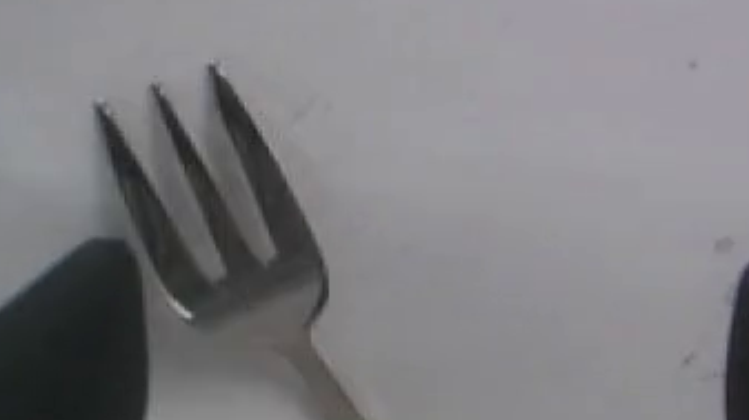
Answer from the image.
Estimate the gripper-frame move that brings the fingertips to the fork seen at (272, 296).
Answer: Left: 0.029 metres, then down: 0.021 metres, then forward: 0.054 metres.
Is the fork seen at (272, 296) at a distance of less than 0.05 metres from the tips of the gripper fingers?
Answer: Nope.
